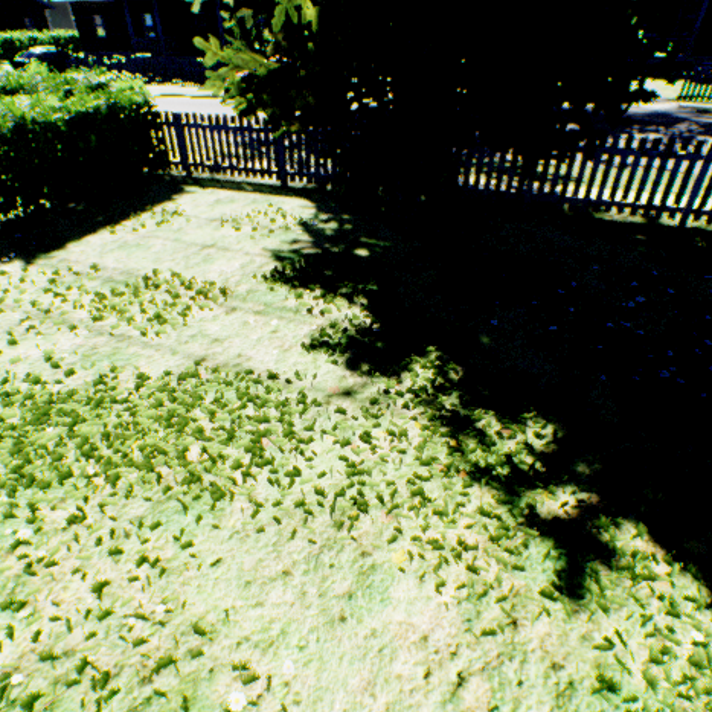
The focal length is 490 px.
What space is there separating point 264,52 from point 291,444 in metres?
7.45

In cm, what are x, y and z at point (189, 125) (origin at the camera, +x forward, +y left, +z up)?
(1091, 367, 501)

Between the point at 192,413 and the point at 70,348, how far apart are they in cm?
198

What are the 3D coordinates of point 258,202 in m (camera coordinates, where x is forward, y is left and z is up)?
(9.82, 1.96, 3.01)

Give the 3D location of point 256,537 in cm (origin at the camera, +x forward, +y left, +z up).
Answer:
(327, 69, -126)

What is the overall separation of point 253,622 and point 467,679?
124cm

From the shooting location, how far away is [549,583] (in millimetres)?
3017

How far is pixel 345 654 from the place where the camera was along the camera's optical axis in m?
2.63

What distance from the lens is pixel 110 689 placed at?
2.39 metres

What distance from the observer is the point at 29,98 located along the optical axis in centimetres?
903

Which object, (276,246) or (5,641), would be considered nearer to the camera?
(5,641)

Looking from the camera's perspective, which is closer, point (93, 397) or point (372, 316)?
point (93, 397)

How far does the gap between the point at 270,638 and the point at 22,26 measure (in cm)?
7377

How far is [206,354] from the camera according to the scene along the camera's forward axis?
5.19m

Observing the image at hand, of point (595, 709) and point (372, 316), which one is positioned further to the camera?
point (372, 316)

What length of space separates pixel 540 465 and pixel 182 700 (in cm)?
293

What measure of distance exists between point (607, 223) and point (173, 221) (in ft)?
25.0

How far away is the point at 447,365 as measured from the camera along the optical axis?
5068 millimetres

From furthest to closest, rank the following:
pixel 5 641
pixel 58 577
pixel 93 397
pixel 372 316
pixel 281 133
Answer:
pixel 281 133 > pixel 372 316 > pixel 93 397 > pixel 58 577 > pixel 5 641

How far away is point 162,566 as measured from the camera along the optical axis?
301 cm

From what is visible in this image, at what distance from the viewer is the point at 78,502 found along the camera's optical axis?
11.5 feet

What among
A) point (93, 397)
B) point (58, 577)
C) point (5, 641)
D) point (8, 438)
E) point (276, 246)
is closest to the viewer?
point (5, 641)

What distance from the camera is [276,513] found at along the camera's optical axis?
345 cm
